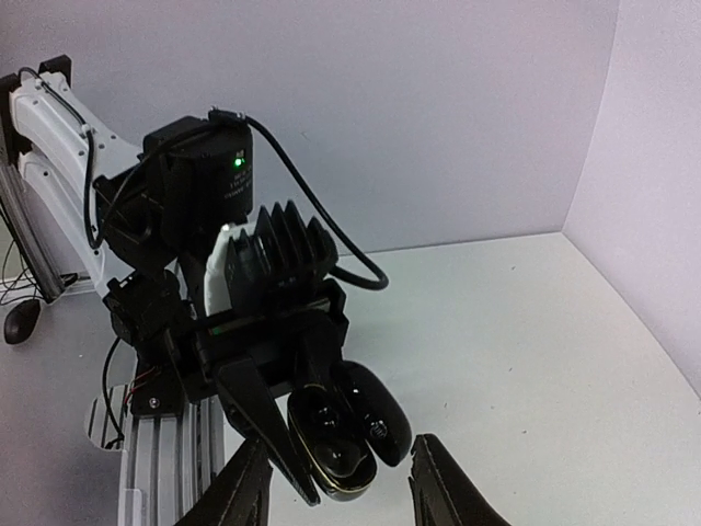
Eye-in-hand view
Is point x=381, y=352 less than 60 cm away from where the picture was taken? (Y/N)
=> Y.
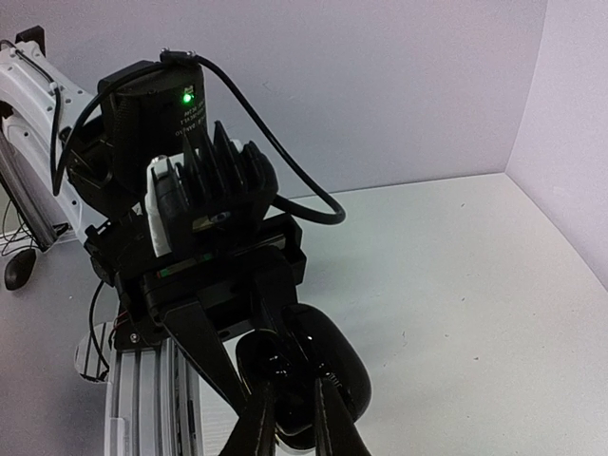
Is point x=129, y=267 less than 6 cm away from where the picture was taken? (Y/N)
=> N.
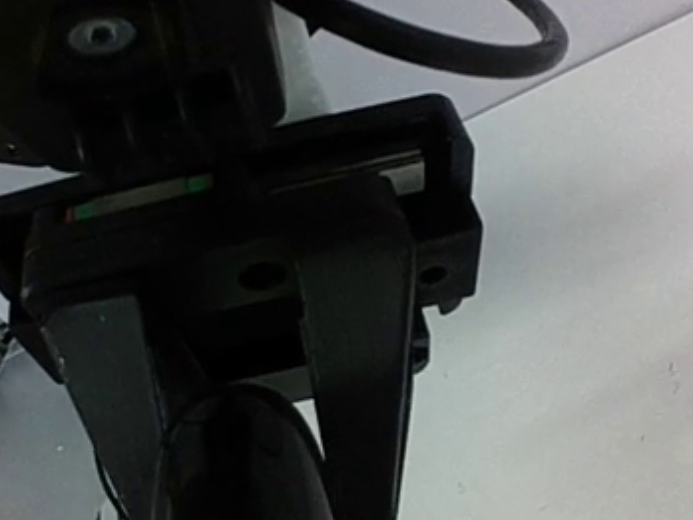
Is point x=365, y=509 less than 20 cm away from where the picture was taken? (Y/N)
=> Y.
